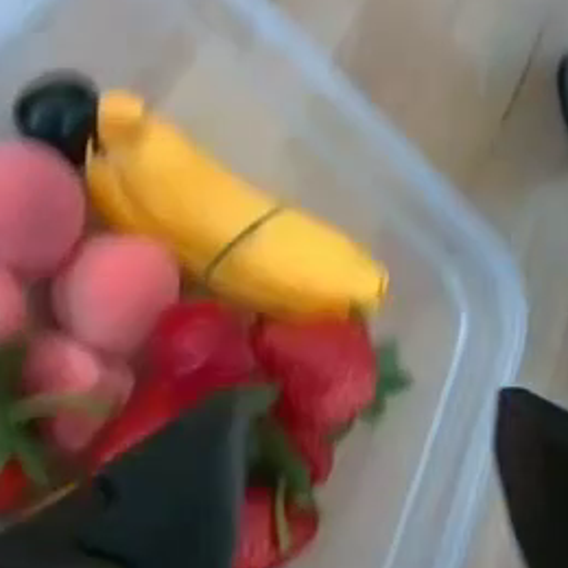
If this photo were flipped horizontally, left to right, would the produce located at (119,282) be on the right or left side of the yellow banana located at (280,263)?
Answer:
Right
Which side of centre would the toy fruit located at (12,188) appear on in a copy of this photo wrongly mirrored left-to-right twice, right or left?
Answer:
Left
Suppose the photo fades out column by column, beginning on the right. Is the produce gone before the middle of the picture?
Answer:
No
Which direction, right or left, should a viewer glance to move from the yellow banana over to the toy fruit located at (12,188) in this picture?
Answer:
Left
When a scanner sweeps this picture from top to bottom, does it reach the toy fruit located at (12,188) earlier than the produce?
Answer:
Yes
